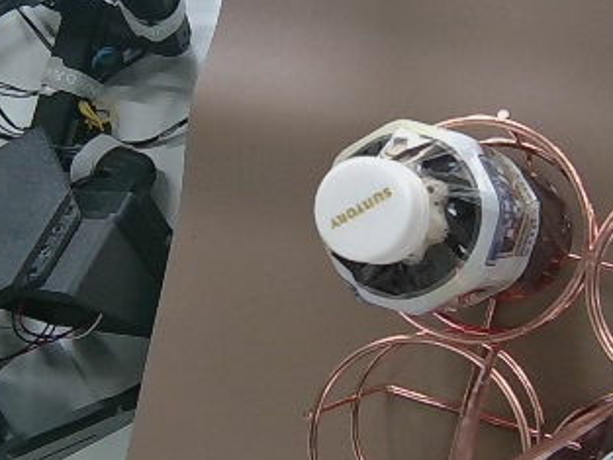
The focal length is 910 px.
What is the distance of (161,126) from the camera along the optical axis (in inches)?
24.69

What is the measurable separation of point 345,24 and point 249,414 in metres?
0.21

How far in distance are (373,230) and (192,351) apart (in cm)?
23.6

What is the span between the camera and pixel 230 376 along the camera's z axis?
491 millimetres

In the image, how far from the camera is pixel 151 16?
0.57 m

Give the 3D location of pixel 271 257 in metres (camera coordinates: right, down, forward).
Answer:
(-0.019, 0.015, 0.489)

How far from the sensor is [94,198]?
54.0 cm

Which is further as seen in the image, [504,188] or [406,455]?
[406,455]

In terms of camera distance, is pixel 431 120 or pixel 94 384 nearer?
pixel 431 120

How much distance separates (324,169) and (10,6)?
26.4 cm

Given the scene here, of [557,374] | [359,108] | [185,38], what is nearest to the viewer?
[557,374]

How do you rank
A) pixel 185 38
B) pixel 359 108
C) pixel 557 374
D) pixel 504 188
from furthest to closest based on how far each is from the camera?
pixel 185 38 > pixel 359 108 > pixel 557 374 > pixel 504 188

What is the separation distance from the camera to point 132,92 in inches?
24.97

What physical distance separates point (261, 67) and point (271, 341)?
148mm

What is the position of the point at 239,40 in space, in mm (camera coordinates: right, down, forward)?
(-36, -104, 501)

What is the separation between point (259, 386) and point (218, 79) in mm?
169

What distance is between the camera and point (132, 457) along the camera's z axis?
0.51 metres

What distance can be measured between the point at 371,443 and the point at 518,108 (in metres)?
0.19

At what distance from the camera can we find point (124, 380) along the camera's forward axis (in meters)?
0.61

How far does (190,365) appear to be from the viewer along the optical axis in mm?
498

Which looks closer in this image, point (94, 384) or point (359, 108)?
point (359, 108)

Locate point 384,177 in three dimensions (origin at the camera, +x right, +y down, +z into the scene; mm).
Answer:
(24, -17, 284)

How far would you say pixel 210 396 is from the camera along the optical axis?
1.621 ft
